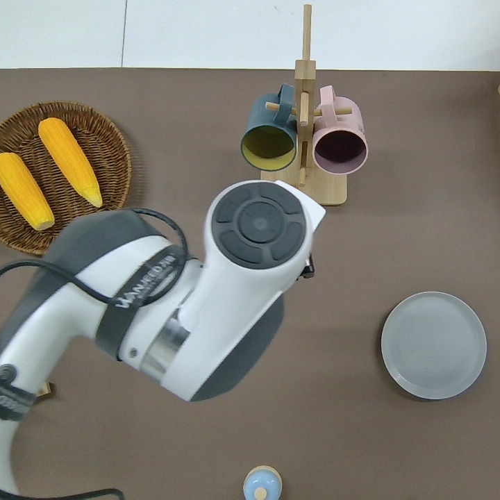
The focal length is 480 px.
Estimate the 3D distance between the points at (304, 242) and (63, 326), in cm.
18.6
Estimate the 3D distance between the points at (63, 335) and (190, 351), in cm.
10.0
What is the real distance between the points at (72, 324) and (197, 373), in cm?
10.2
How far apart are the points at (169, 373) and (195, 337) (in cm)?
3.6
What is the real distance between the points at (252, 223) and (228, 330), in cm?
7.9
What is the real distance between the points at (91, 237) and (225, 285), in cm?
10.7
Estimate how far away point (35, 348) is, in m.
0.337
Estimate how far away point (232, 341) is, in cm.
35.2
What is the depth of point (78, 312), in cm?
35.1
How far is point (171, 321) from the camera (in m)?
0.346
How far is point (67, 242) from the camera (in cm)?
34.7
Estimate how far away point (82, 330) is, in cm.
36.9
